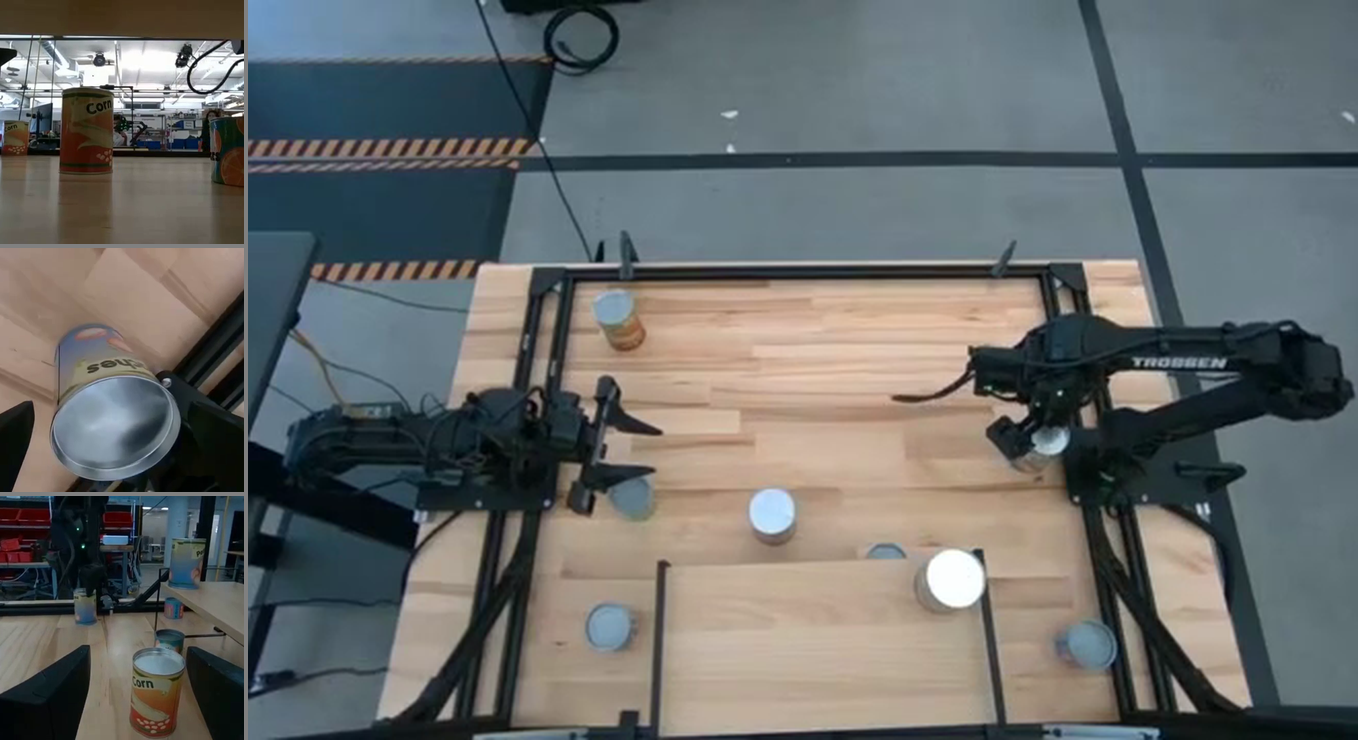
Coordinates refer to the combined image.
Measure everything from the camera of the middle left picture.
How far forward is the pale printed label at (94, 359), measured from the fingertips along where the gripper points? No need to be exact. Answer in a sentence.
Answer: In the pointing direction, the distance still to close between the jaws and the pale printed label at (94, 359) is 2 cm.
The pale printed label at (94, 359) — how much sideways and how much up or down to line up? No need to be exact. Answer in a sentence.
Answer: The alignment correction needed for the pale printed label at (94, 359) in the gripper's frame is 1 cm to the left and 2 cm up.
